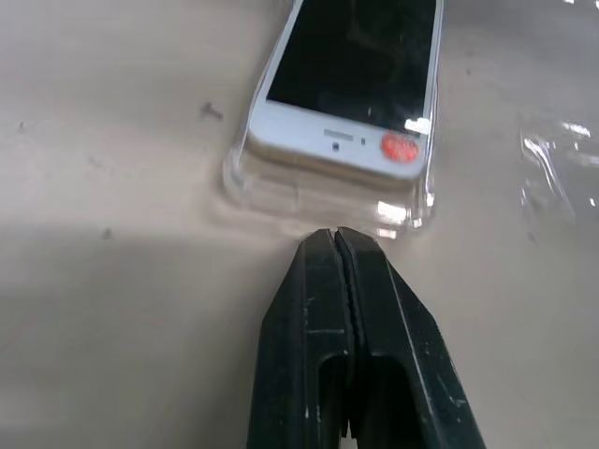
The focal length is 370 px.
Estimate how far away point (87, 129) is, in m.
0.11
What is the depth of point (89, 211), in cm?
9.7
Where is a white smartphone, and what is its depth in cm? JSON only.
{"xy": [346, 97], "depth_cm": 11.4}
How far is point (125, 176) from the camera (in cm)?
10.2
